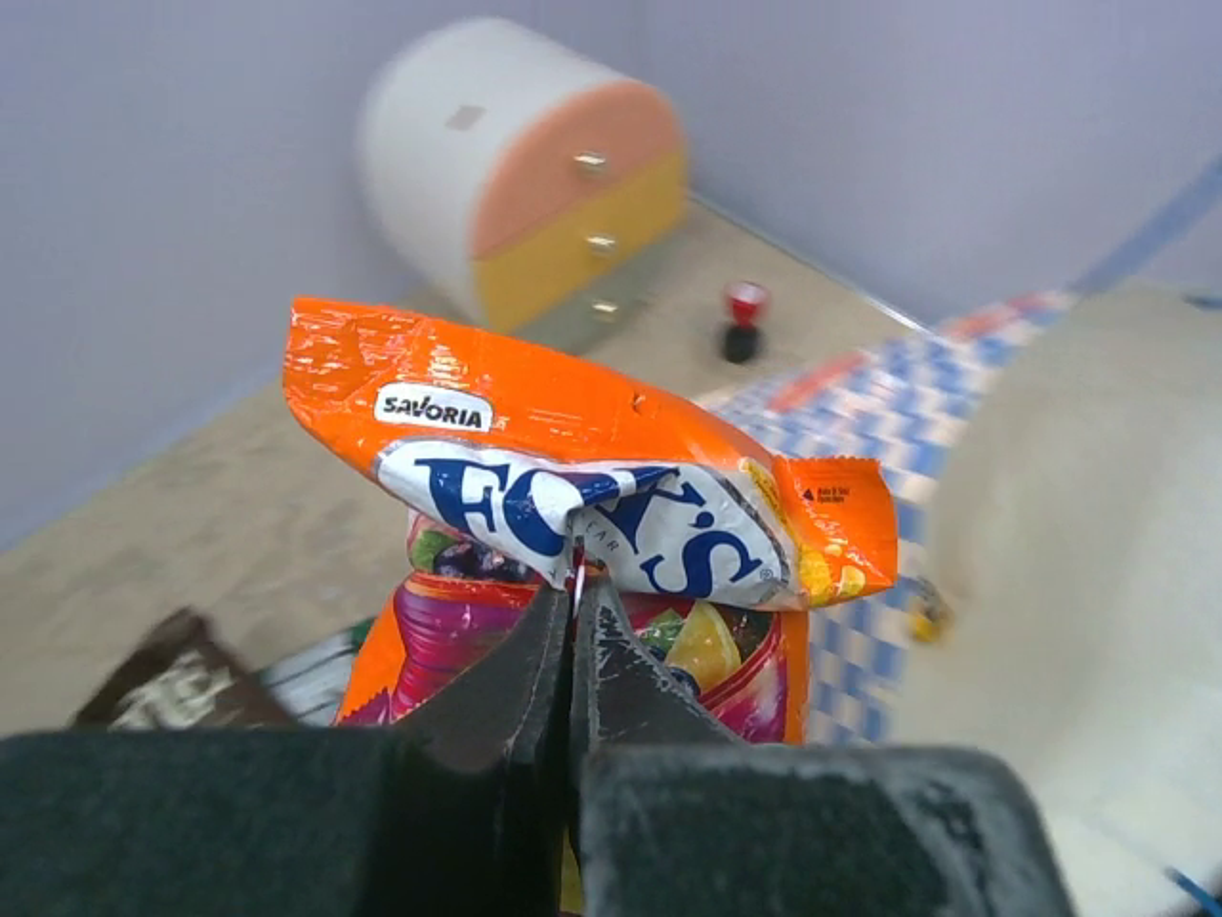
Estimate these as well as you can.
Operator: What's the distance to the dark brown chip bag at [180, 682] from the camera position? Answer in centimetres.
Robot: 48.3
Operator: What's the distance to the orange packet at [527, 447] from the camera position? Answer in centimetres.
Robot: 13.7
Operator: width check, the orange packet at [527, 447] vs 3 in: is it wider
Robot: no
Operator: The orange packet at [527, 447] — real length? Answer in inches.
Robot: 4.9
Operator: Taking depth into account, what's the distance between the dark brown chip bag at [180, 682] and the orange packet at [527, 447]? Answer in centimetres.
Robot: 46.4
